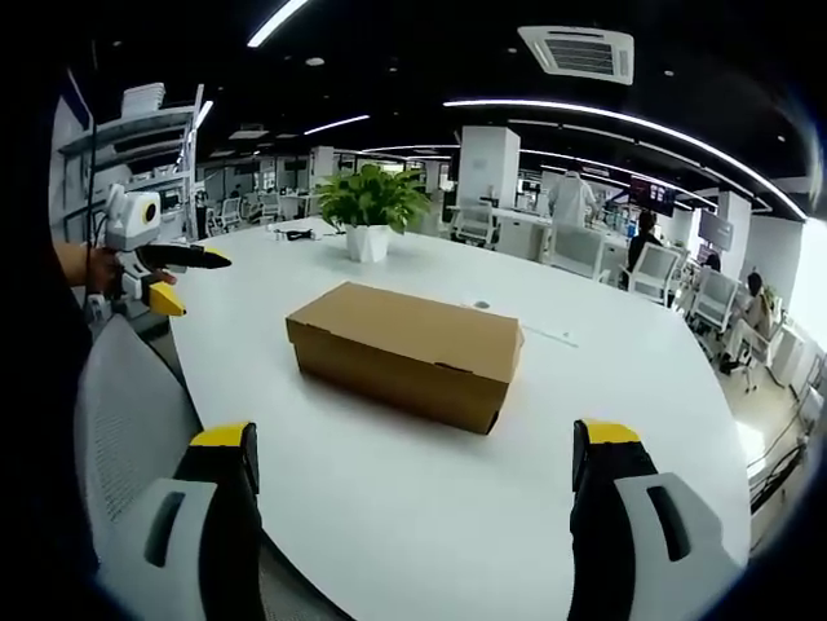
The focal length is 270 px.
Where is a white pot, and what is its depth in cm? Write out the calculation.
Position in the image: (366, 239)
Edges: (348, 243), (388, 243)
Size in pixels = 388 - 348 = 40 px
Real size ≈ 13.6 cm
Distance = focal length * real size / size in pixels = 270 * 13.6 / 40 = 91.8 cm
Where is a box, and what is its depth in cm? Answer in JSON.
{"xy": [437, 361], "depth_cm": 29.2}
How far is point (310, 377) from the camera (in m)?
0.380
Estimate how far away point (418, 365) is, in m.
0.296
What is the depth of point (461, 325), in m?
0.363
